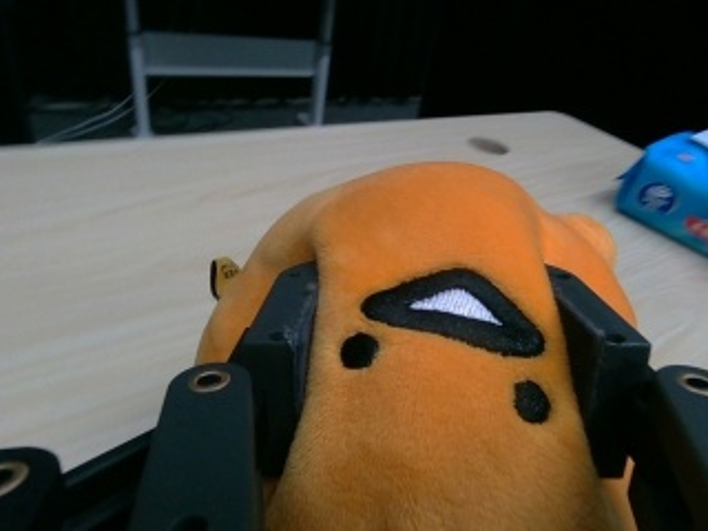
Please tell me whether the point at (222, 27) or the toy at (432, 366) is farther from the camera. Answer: The point at (222, 27)
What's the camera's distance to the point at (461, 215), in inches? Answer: About 3.7 inches
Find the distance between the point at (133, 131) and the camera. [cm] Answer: About 199.4 centimetres
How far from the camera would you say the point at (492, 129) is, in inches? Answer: About 24.0 inches
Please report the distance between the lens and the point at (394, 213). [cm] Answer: About 9.7 centimetres
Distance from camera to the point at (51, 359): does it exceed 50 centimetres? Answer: No
